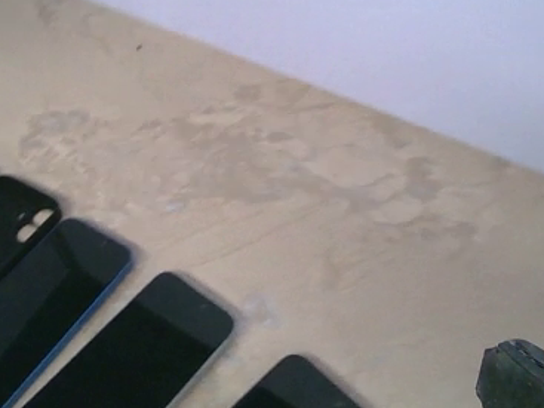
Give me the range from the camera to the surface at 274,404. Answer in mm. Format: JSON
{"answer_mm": 353}
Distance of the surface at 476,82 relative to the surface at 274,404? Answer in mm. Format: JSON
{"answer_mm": 287}
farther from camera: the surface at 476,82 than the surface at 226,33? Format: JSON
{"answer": false}
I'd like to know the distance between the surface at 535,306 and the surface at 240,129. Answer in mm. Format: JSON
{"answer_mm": 264}
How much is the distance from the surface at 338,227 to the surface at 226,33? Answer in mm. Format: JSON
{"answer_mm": 243}
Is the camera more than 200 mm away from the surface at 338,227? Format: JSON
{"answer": true}
